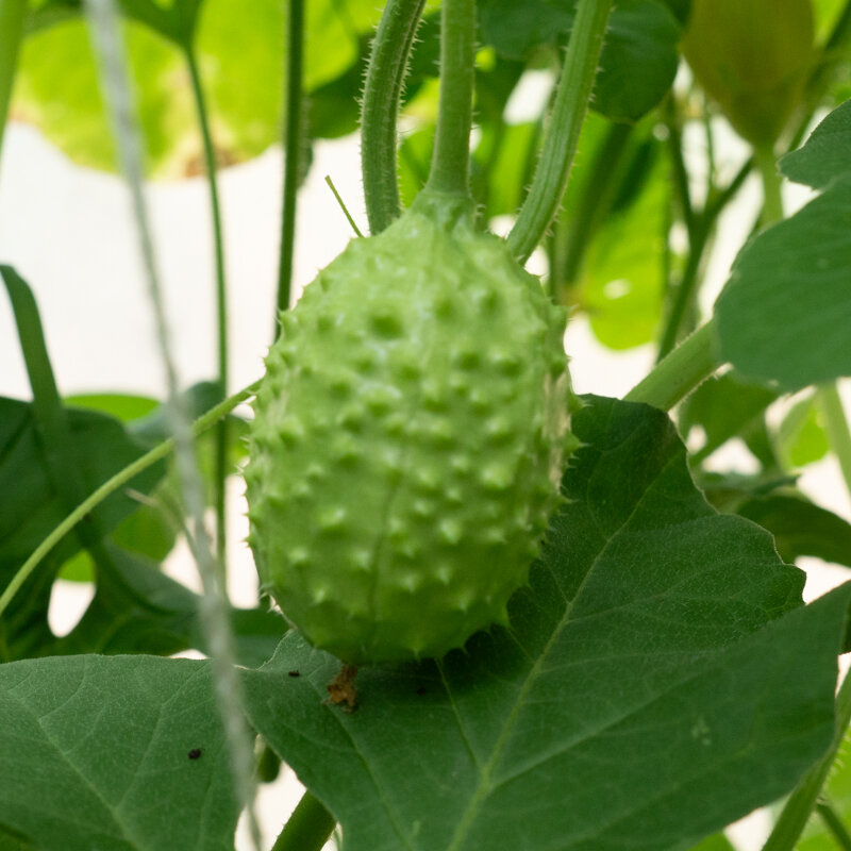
| the gherkin fruit real-world length | 5 cm |
| grip width for the gherkin fruit | 4 cm |
| the gherkin fruit distance from viewpoint | 20 cm |
